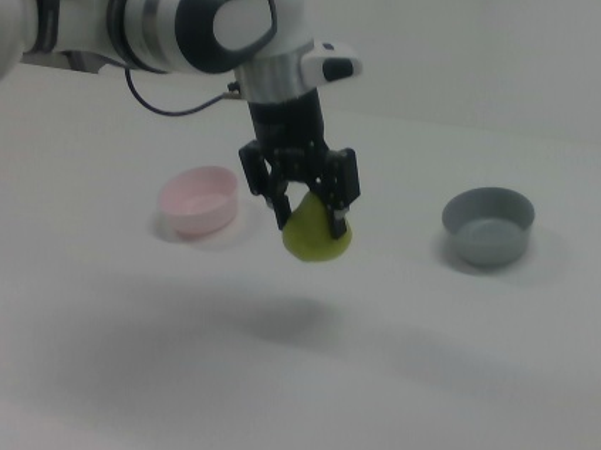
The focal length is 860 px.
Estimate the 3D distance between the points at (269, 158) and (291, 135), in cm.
6.8
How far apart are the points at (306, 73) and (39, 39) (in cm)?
25.3
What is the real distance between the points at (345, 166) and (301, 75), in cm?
10.7
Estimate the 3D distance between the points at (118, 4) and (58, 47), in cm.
6.7
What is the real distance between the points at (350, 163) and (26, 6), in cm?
37.8
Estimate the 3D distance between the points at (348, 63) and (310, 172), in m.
0.13
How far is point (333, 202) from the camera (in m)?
0.93
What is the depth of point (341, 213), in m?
0.94
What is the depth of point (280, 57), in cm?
85.0
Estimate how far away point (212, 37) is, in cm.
76.1
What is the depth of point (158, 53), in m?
0.78
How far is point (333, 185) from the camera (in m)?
0.94
